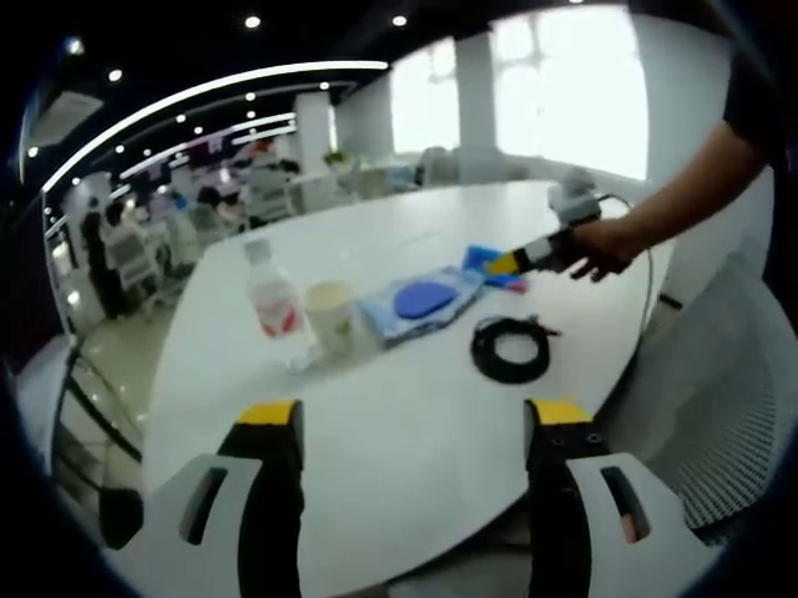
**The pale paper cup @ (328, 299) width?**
5.6 centimetres

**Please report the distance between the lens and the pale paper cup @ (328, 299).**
31.5 centimetres

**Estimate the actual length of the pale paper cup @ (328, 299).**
9.3 centimetres

